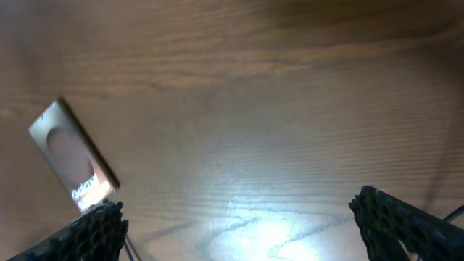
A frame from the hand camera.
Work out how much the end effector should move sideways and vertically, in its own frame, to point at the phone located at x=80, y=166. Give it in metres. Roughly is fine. Left by 0.22 m; down by 0.12 m
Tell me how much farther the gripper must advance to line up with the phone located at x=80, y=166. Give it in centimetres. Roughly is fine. About 22 cm
